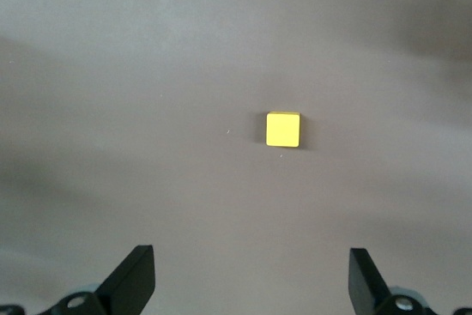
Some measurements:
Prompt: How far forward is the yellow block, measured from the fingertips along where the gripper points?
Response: about 35.2 centimetres

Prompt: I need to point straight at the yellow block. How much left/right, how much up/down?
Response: right 2.5 centimetres and up 3.5 centimetres

